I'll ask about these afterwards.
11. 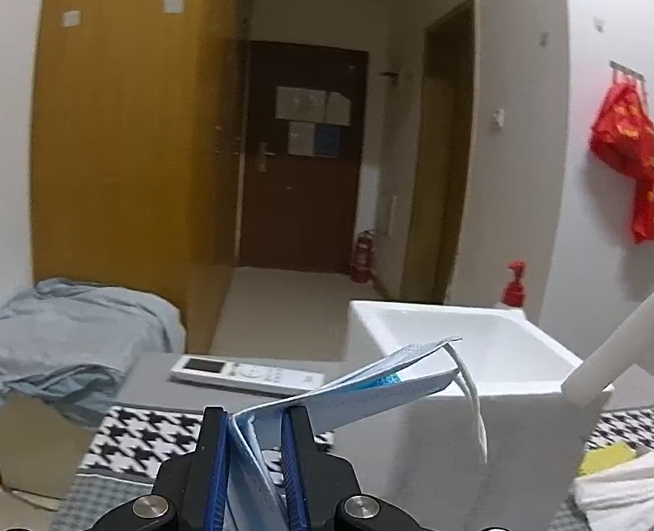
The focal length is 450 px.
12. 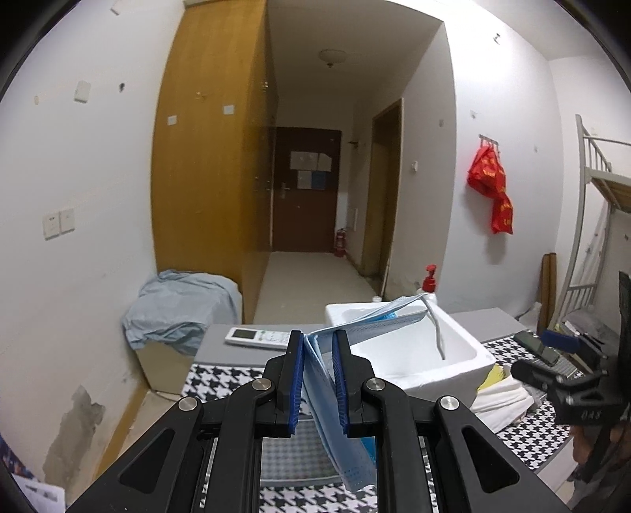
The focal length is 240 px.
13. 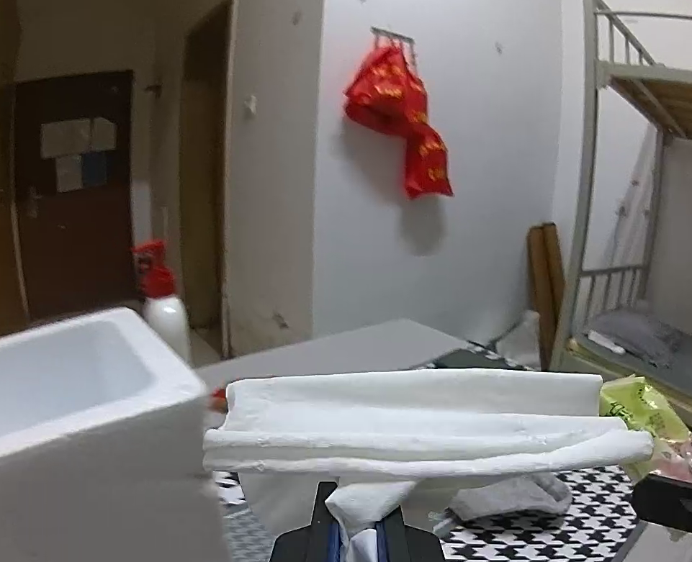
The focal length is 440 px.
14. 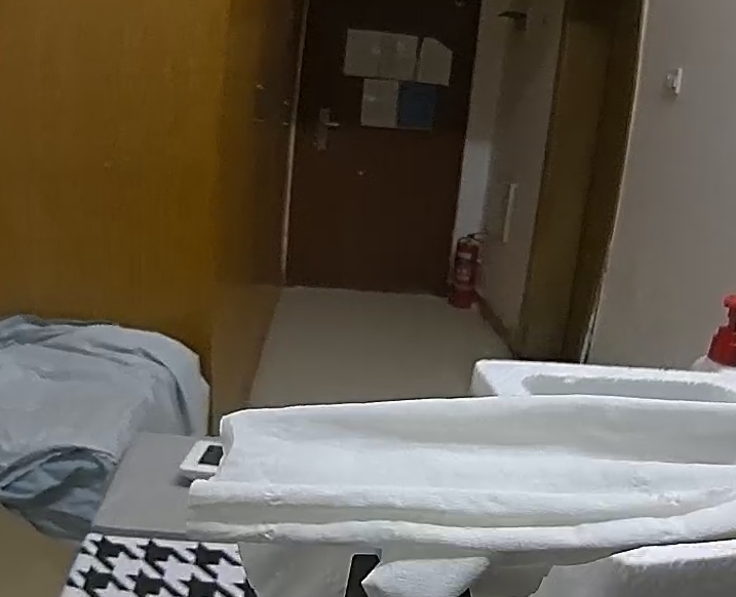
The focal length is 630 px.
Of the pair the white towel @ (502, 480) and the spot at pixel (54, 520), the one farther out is the spot at pixel (54, 520).
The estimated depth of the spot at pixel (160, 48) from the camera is 1.25 m.
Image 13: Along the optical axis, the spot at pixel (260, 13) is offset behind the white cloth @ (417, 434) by 1.58 m.
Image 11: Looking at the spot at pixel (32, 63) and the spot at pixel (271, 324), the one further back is the spot at pixel (271, 324).
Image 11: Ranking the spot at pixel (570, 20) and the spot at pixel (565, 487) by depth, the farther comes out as the spot at pixel (570, 20).
